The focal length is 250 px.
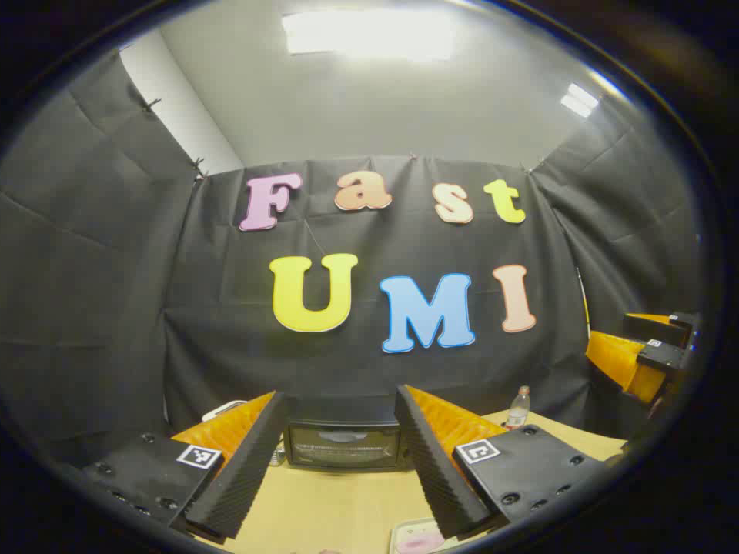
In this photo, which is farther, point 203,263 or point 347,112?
point 347,112

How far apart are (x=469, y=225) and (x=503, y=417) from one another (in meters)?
0.949

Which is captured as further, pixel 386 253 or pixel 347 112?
pixel 347 112

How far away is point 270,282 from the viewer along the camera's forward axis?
0.925 meters

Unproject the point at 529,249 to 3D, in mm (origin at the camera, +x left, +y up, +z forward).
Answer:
(-772, 150, 992)

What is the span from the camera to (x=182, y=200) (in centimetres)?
96.3

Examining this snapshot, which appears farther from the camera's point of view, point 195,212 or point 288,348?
point 195,212

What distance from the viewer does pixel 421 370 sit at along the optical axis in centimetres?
83.0

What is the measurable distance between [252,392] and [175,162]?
139.3 cm

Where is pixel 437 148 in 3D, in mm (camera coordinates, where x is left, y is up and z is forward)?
(-778, 1546, 2224)

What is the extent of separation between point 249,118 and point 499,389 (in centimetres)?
317.1

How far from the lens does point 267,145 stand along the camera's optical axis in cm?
224.0

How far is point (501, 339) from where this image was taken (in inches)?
34.04

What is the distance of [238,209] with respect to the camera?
1.067m

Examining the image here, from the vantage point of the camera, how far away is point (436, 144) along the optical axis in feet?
7.157

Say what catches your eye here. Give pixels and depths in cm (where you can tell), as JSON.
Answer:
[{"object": "bench", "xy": [334, 505]}, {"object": "electric oven", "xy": [345, 444], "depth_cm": 48.9}]

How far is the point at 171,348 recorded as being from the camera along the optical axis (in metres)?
0.741

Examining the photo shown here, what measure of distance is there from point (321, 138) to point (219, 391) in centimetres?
264.6
